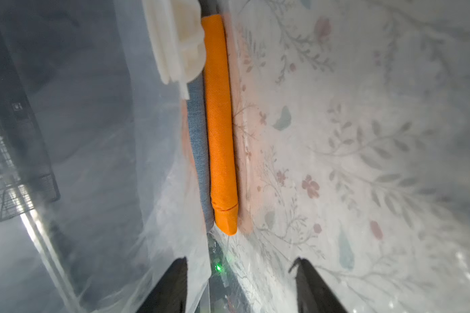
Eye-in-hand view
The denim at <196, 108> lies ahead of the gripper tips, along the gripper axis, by 15.4 cm.
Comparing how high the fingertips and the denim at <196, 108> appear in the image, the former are lower.
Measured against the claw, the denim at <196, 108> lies left.
